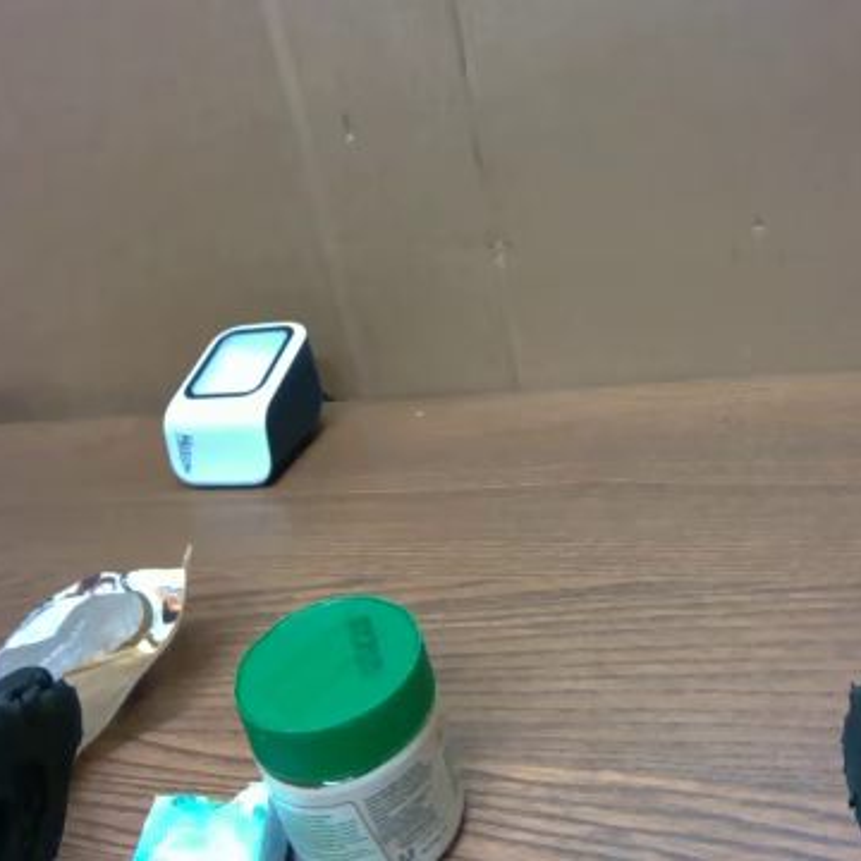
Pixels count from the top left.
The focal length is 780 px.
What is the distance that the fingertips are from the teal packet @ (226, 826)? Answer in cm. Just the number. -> 23.0
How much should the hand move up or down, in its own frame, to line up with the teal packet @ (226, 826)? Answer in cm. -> 17.4 down
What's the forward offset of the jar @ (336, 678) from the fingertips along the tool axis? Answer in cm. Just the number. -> 12.7
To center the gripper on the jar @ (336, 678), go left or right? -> left
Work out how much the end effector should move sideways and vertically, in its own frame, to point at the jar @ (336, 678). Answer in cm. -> 4.7 left; 11.1 down
